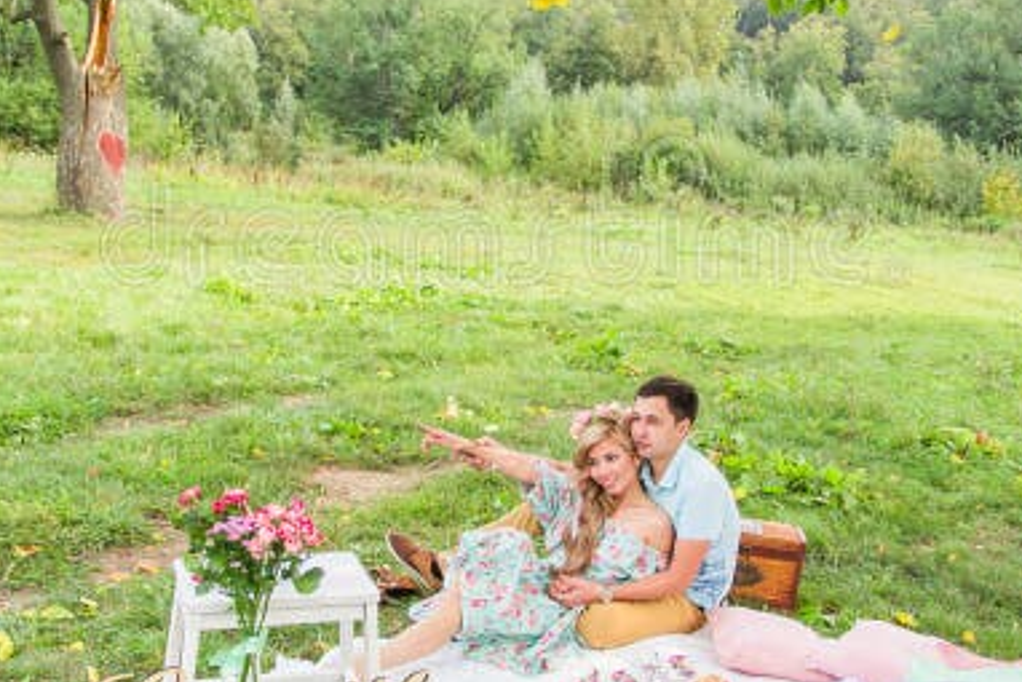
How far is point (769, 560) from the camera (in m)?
3.869
